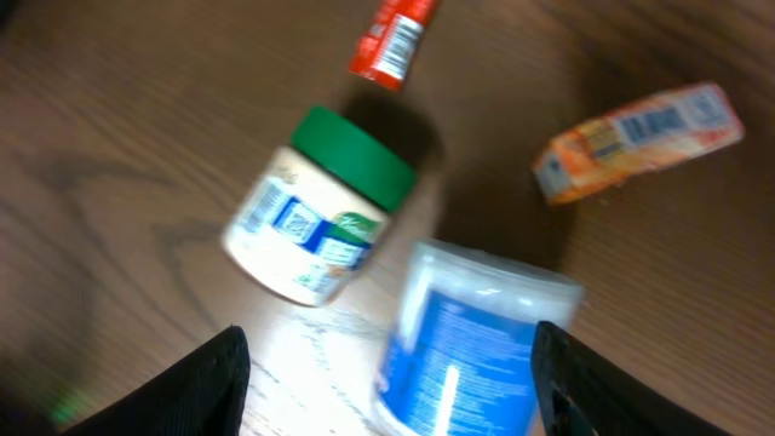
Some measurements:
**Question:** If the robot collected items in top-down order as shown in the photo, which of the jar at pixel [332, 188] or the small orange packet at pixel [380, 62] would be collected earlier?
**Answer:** the small orange packet

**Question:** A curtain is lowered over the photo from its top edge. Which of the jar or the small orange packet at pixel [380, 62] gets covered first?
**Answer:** the small orange packet

